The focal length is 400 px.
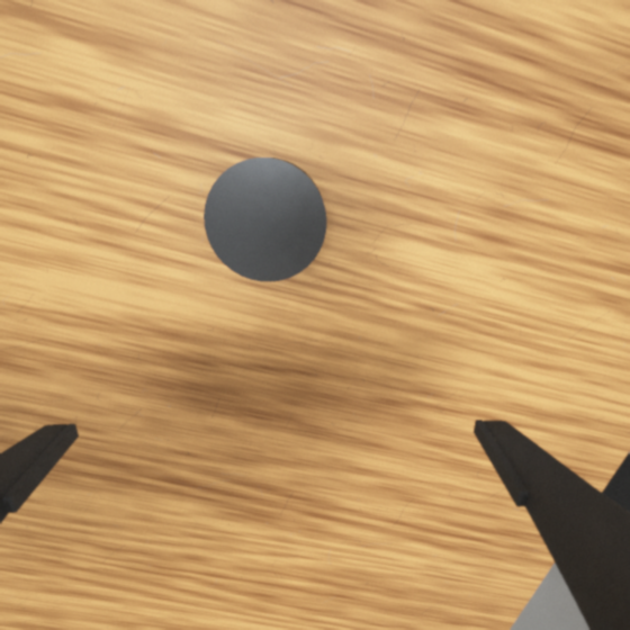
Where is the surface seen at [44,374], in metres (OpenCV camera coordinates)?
(-0.159, 0.035, 0.235)

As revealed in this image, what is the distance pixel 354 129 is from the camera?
19.1cm

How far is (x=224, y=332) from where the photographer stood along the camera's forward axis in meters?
0.228

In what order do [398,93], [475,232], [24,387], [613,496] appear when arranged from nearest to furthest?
[398,93], [475,232], [24,387], [613,496]

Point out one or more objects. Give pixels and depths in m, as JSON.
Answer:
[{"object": "cylinder", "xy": [266, 219], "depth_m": 0.180}]

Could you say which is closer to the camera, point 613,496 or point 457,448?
point 457,448

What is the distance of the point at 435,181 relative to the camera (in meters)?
0.200

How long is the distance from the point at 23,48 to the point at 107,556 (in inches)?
12.34

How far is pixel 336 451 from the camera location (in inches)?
10.21

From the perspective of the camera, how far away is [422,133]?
0.192m

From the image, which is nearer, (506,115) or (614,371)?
(506,115)

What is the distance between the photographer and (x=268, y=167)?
6.76 inches

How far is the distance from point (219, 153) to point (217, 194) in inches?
1.21

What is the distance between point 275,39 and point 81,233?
5.22 inches

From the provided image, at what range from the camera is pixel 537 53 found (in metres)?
0.180

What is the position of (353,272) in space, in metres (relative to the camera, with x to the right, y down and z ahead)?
(0.021, -0.023, 0.216)

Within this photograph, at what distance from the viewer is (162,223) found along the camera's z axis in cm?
20.5

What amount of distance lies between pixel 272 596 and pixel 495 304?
0.895ft
